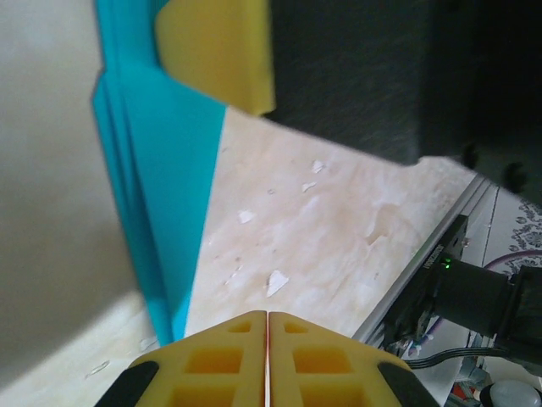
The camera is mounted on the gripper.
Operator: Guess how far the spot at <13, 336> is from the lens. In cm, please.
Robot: 8.0 cm
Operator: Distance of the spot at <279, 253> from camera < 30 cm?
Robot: yes
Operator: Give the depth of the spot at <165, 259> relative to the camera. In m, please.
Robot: 0.105 m
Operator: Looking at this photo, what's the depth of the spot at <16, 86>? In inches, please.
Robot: 2.7 in
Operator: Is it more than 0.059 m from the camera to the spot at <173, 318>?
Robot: yes
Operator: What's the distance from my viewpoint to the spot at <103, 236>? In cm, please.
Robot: 9.1 cm
